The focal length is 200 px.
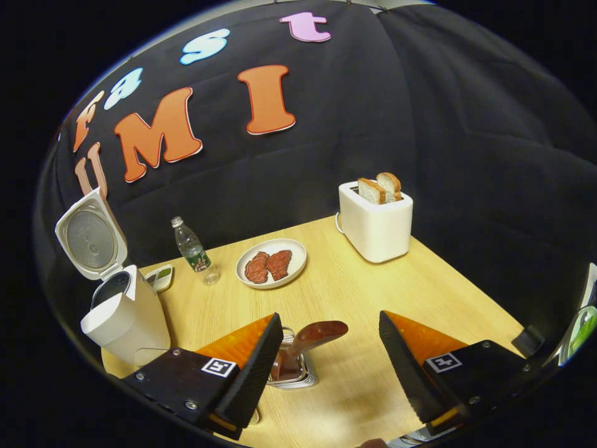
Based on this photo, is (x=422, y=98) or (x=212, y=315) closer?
(x=212, y=315)

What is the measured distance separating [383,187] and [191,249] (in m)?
0.495

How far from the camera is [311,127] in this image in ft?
1.929

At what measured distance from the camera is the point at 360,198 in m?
0.406

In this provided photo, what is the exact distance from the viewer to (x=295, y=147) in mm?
615

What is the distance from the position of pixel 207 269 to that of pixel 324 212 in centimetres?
47.3

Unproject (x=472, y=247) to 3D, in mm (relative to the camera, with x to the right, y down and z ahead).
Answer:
(601, 90, 488)

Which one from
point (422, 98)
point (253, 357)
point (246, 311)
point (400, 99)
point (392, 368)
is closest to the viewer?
point (253, 357)

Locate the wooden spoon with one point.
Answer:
[313,337]

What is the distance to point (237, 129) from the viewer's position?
0.556 m

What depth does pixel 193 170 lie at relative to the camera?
58.5 cm

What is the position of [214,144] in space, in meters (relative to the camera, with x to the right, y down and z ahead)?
(-0.283, -0.294, 0.563)

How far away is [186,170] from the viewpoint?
0.578 m

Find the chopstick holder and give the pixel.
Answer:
[293,373]

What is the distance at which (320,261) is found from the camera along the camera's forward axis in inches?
19.55

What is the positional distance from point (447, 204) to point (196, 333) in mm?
880

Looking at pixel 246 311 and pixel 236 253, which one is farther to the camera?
pixel 236 253

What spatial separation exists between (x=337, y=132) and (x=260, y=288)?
1.944ft

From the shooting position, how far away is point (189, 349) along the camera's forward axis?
0.296 meters
